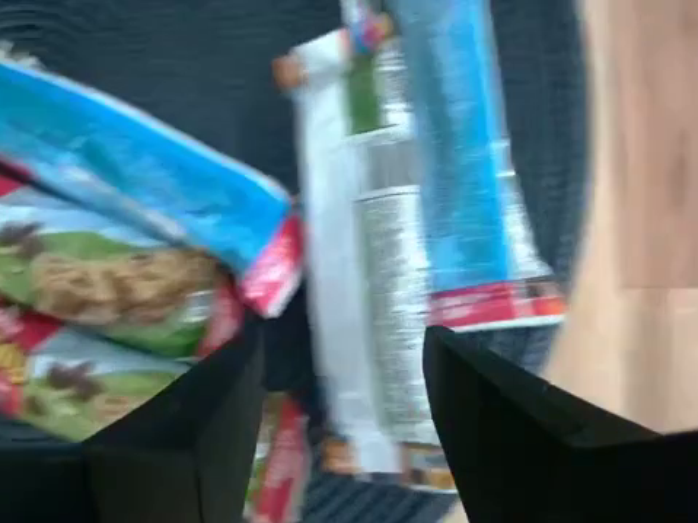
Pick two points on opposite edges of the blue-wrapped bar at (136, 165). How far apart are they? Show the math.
Actual span ≈ 3.1 cm
Edges: (110, 213), (161, 121)
Apparent span = √((161 − 110)² + (213 − 121)²) = 105 px
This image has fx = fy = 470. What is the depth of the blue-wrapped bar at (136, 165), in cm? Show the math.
Depth = focal length × actual span / apparent span = 470 × 3.1 / 105 = 13.9 cm
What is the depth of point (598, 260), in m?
0.15
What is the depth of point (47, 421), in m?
0.14
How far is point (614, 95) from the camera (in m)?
0.15
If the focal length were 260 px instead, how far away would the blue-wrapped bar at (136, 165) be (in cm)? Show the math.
Depth = focal length × actual span / apparent span = 260 × 3.1 / 105 = 7.7 cm
